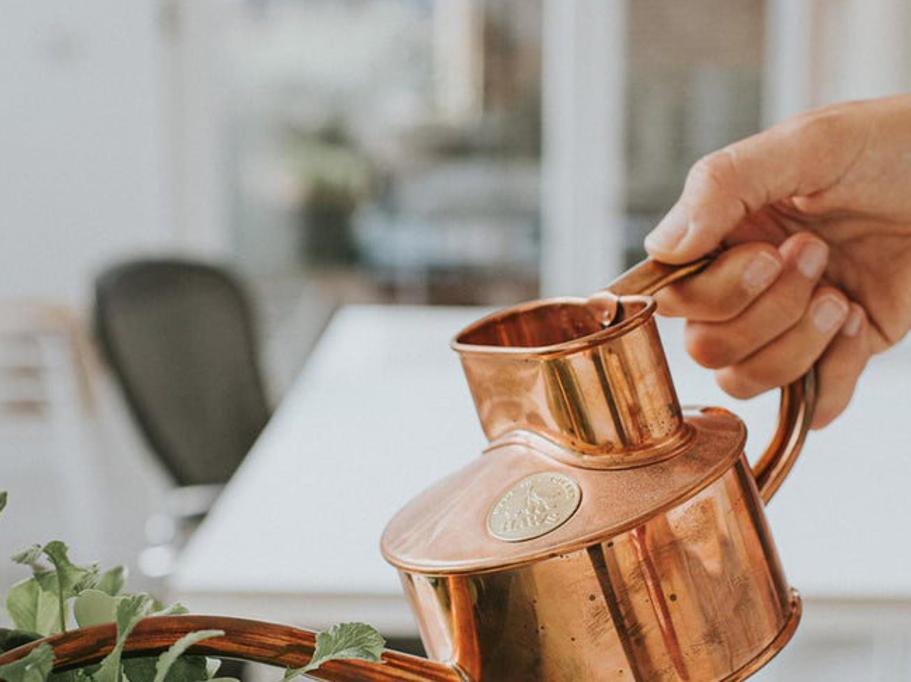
1. Tell me how far it is between the watering can handle at (x=790, y=392) and the watering can spout at (x=244, y=646).
0.251 metres
2. Need depth of the watering can spout from the camera.
0.717 metres
3. Which is at a greater distance from the camera, the watering can handle or the copper watering can?
The watering can handle
